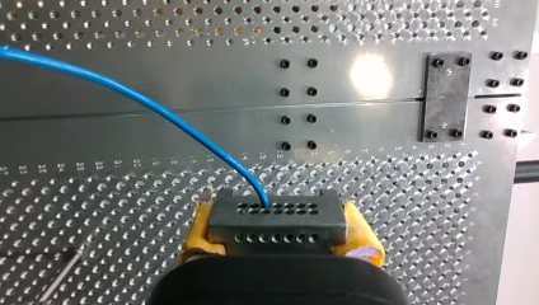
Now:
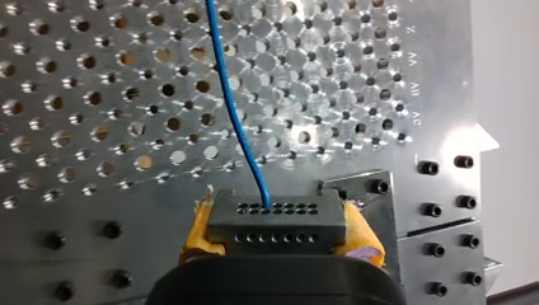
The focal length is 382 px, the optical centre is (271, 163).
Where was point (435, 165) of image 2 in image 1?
[500, 54]
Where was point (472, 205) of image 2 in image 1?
[520, 84]
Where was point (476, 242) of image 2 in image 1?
[518, 109]
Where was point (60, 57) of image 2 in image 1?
out of view
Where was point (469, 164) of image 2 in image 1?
[523, 57]
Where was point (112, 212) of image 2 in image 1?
[312, 54]
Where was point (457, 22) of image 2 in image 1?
out of view
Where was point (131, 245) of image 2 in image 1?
[319, 75]
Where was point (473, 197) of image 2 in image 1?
[522, 79]
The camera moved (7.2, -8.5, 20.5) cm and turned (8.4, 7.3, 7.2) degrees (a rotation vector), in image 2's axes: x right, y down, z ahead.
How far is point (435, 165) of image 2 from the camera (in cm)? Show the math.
Match in image 1: (500, 54)
Lens distortion: small
With the camera's turn undone = (500, 54) rotated by (-8.4, -7.3, -7.2) degrees = (422, 95)
Parallax in y = 95 − 165 = -70 px
Pixels from centre = 95 − 163 = -68 px
Depth = (focal length × move down − pixels from centre × move ahead) / parallax = (382 × (-8.5) − (-68) × 20.5) / (-70) = (-3247 − (-1394)) / (-70) = -1853 / (-70) = 26.5 cm
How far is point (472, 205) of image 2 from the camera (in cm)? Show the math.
Match in image 1: (520, 84)
Lens distortion: small
With the camera's turn undone = (520, 84) rotated by (-8.4, -7.3, -7.2) degrees = (444, 120)
Parallax in y = 120 − 205 = -85 px
Pixels from centre = 120 − 163 = -43 px
Depth = (focal length × move down − pixels from centre × move ahead) / parallax = (382 × (-8.5) − (-43) × 20.5) / (-85) = (-3247 − (-881.5)) / (-85) = -2365.5 / (-85) = 27.8 cm
